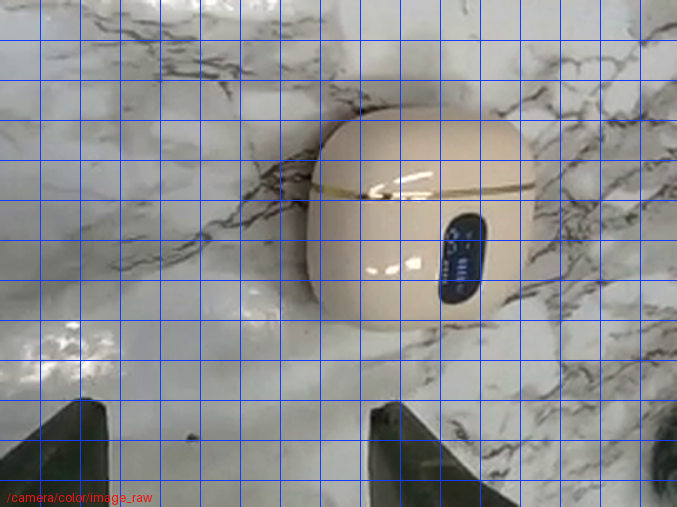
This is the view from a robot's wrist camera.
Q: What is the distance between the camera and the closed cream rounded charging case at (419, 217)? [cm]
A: About 19.2 cm
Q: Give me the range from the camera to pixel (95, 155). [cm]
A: About 17.3 cm
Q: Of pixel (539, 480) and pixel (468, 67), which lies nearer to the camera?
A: Pixel (468, 67)
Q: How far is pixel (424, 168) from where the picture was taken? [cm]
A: About 19.2 cm
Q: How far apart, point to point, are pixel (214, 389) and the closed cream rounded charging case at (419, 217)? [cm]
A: About 5.3 cm
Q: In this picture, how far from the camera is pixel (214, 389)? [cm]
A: About 19.8 cm
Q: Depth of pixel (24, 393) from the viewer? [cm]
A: About 17.3 cm
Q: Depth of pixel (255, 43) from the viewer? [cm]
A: About 18.9 cm
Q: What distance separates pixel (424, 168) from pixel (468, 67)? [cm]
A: About 4.3 cm
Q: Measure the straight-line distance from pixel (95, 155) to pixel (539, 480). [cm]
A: About 15.8 cm
